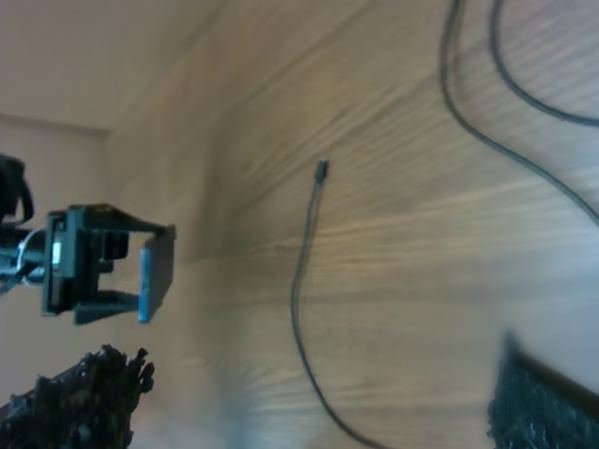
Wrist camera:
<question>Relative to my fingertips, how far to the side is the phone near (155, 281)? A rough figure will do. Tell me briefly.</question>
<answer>From here, 159 mm to the left.</answer>
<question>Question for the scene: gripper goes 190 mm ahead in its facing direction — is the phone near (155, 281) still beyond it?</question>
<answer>Yes</answer>
